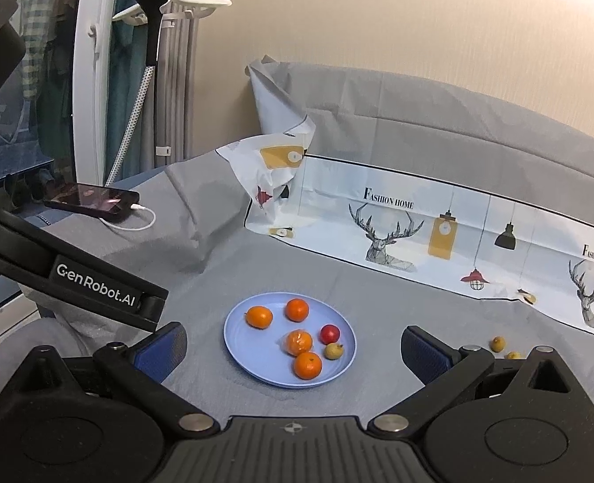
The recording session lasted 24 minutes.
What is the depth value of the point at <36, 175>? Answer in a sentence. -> It's roughly 1.860 meters from the lens.
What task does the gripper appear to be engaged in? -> Sorting or moving small fruits
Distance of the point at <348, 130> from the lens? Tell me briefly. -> 0.782 meters, roughly.
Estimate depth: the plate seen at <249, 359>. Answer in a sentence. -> The plate seen at <249, 359> sits about 0.435 meters away.
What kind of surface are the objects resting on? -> The objects rest on a surface covered with a grey sheet.
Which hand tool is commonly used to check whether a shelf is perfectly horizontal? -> A spirit level
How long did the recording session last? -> 24 minutes
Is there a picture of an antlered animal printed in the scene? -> Yes
